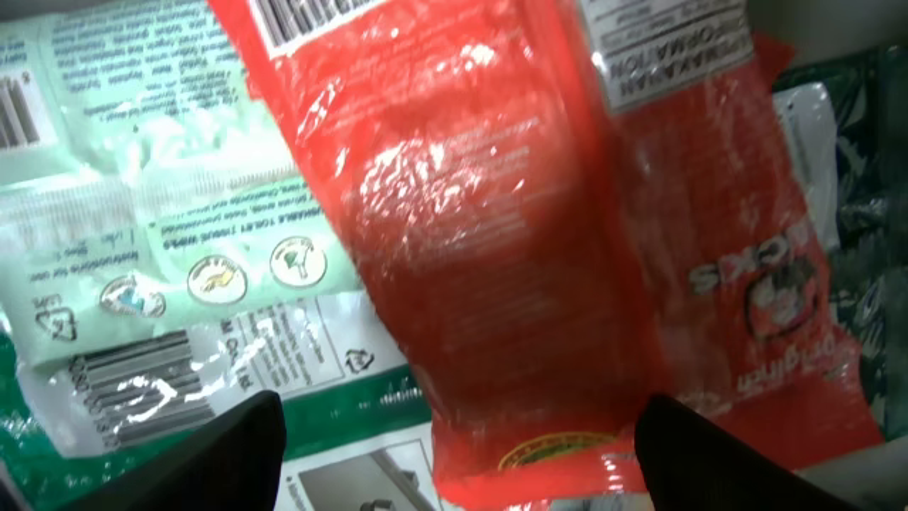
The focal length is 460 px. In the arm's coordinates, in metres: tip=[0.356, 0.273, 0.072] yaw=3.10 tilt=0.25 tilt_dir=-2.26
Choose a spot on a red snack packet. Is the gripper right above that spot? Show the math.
Red snack packet: at (562, 203)
Going straight down, the gripper lands at: (450, 405)
Offset right in the image ≈ 0.017 m
Offset up in the image ≈ 0.046 m
Image right, in the arm's axes = (cos(yaw), sin(yaw)) = (cos(3.10), sin(3.10)) = (-0.999, 0.042)
Image up, in the arm's axes = (-sin(yaw), cos(yaw)) = (-0.042, -0.999)
Move = offset right × image right + offset up × image up = 0.017 × (-0.999, 0.042) + 0.046 × (-0.042, -0.999) = (-0.019, -0.045) m
New position = tip + move = (0.356, 0.273) + (-0.019, -0.045) = (0.337, 0.228) m
Distance to move = √((-0.019)² + (-0.045)²) = 0.049 m
Lined up (within 0.02 m)? 0.049 ≥ 0.02, so no
